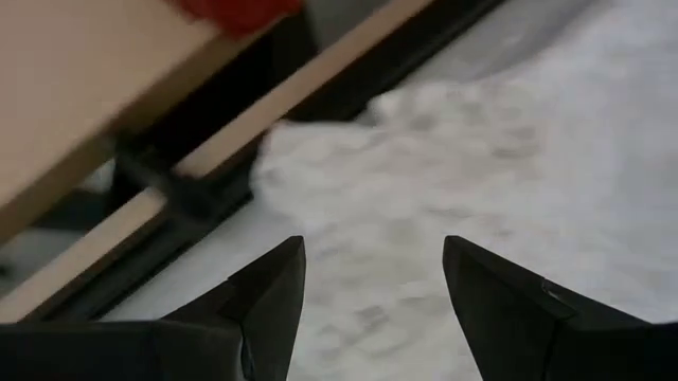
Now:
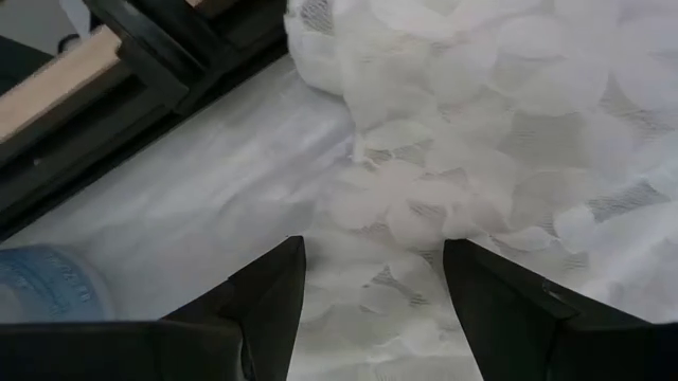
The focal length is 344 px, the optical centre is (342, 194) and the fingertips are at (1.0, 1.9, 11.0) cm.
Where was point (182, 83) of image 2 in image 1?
[195, 222]
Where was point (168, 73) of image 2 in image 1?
[188, 217]
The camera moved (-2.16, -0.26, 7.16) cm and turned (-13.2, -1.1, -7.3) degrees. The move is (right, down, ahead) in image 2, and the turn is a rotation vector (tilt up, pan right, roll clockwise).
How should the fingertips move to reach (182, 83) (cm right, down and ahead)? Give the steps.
Same point in image 1: (195, 222)
Lens distortion: small
Corrected for the turn = (195, 222) rotated by (13.2, 1.1, 7.3) degrees = (203, 124)
Shift in y = 124 - 83 = 41 px
Pixels from centre = 124 - 194 = -70 px
Depth = (focal length * move down - pixels from centre * move ahead) / shift = (344 * (-0.26) - (-70) * 7.16) / 41 = (-89.44 - (-501.2)) / 41 = 411.76 / 41 = 10.0 cm
Right of the camera = (x - centre x) * depth / focal length = (182 - 342) * 10.0 / 344 = -4.7 cm
Down from the camera = (y - centre y) * depth / focal length = (83 - 194) * 10.0 / 344 = -3.2 cm
Offset = (right, down, depth) - fingertips = (-4.7, -3.2, 10.0) - (1.0, 1.9, 11.0) = (-5.7, -5.1, -1.0) cm
If I closed now, would that point be between the fingertips? no
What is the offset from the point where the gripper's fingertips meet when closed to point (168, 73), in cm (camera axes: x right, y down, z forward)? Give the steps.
Same point in image 1: (188, 217)
Lens distortion: small
Corrected for the turn = (188, 217) rotated by (13.2, 1.1, 7.3) degrees = (197, 118)
Shift in y = 118 - 73 = 45 px
Pixels from centre = 118 - 194 = -76 px
Depth = (focal length * move down - pixels from centre * move ahead) / shift = (344 * (-0.26) - (-76) * 7.16) / 45 = (-89.44 - (-544.16)) / 45 = 454.72 / 45 = 10.1 cm
Right of the camera = (x - centre x) * depth / focal length = (168 - 342) * 10.1 / 344 = -5.1 cm
Down from the camera = (y - centre y) * depth / focal length = (73 - 194) * 10.1 / 344 = -3.6 cm
Offset = (right, down, depth) - fingertips = (-5.1, -3.6, 10.1) - (1.0, 1.9, 11.0) = (-6.1, -5.5, -0.9) cm
If I closed now, would that point be between the fingertips? no
